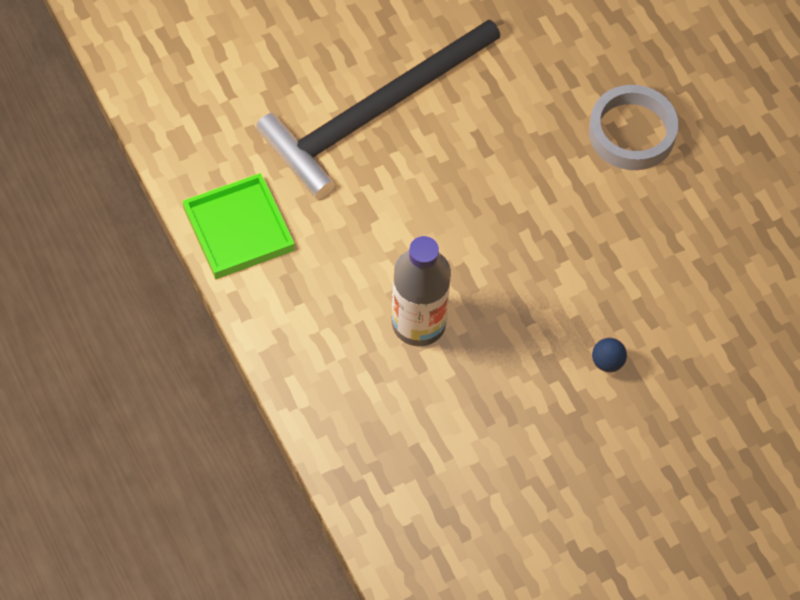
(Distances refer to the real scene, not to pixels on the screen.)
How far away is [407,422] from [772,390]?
0.387 m

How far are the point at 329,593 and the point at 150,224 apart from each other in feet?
2.167

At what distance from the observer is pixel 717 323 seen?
2528 mm

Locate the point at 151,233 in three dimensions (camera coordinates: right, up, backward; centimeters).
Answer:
(-38.0, 10.2, -362.2)

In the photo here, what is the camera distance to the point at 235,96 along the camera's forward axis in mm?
2645

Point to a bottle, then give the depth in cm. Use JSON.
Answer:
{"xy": [421, 293], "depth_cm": 240.4}

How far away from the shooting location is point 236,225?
2565 millimetres

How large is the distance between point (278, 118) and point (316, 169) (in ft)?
0.267

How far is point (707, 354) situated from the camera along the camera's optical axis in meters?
2.511

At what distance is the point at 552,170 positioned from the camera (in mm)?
2611

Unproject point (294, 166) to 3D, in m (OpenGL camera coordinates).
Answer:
(-0.115, 0.146, -2.581)

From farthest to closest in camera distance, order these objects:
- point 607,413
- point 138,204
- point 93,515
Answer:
1. point 138,204
2. point 93,515
3. point 607,413

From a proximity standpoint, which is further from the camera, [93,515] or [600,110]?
[93,515]

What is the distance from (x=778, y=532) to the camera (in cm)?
241.8

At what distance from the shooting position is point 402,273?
2404 mm

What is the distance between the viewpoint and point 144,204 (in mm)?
3646

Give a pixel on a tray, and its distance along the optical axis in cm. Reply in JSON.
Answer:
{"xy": [238, 226], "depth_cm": 256.5}

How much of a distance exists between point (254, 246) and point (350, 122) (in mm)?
179

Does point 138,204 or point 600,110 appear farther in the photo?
point 138,204
